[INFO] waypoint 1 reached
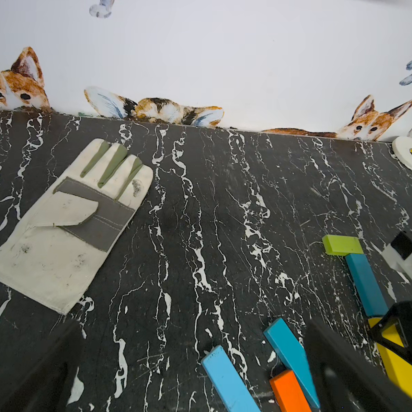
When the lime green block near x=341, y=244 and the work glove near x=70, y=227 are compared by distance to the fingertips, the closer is the work glove.
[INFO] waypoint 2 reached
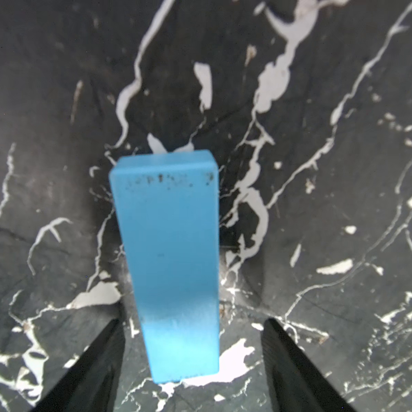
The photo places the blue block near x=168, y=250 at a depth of 2.6 in.
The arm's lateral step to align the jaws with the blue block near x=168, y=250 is 0.3 in left.
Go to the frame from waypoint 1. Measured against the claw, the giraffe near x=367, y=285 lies right.
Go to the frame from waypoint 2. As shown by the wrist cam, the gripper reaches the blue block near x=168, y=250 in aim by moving up.
